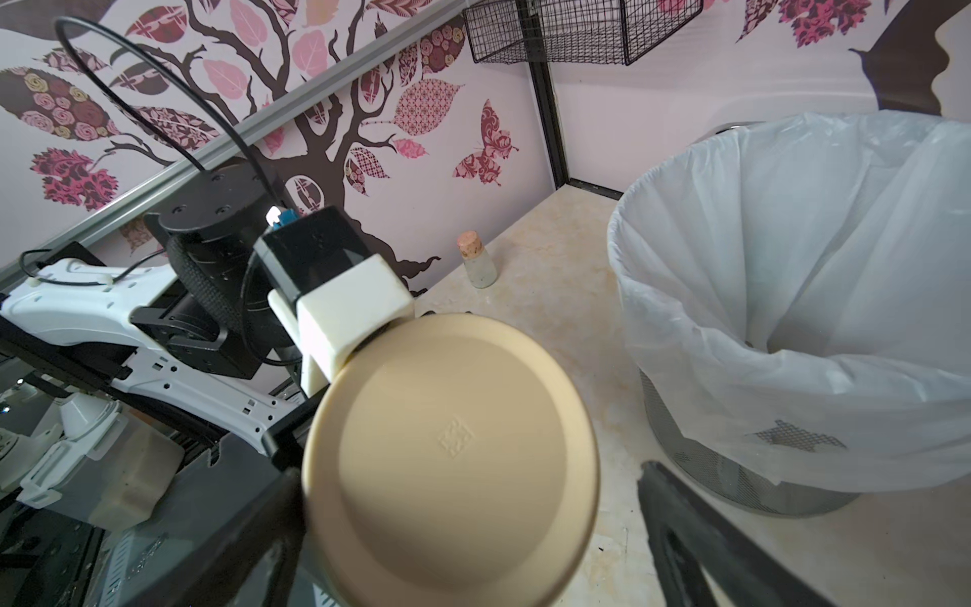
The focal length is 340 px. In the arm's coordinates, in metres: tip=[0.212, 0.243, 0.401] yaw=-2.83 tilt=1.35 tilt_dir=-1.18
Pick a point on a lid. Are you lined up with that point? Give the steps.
Lid: at (453, 473)
Where the gripper would land if it went straight down: (475, 486)
Offset right in the picture ≈ -0.002 m
Offset up in the picture ≈ 0.000 m
Picture right, in the arm's axes = (cos(yaw), sin(yaw)) = (cos(-2.83), sin(-2.83)) = (-0.952, -0.307)
Picture up, in the arm's axes = (-sin(yaw), cos(yaw)) = (0.307, -0.952)
Move = offset right * picture right + offset up * picture up = -0.002 * (-0.952, -0.307) + 0.000 * (0.307, -0.952) = (0.002, 0.001) m
New position = tip + move = (0.212, 0.243) + (0.002, 0.001) = (0.214, 0.244) m
Length of the move = sqrt(0.002^2 + 0.001^2) = 0.002 m
Lined up (within 0.02 m)? 0.002 < 0.02, so yes
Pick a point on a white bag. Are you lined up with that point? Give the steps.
White bag: at (790, 241)
Where the gripper would land if it went straight down: (475, 486)
Offset right in the picture ≈ 0.271 m
Offset up in the picture ≈ 0.255 m
Picture right, in the arm's axes = (cos(yaw), sin(yaw)) = (cos(-2.83), sin(-2.83)) = (-0.952, -0.307)
Picture up, in the arm's axes = (-sin(yaw), cos(yaw)) = (0.307, -0.952)
Move = offset right * picture right + offset up * picture up = 0.271 * (-0.952, -0.307) + 0.255 * (0.307, -0.952) = (-0.180, -0.326) m
New position = tip + move = (0.212, 0.243) + (-0.180, -0.326) = (0.032, -0.083) m
Length of the move = sqrt((-0.180)^2 + (-0.326)^2) = 0.372 m
Lined up (within 0.02 m)? 0.372 >= 0.02, so no
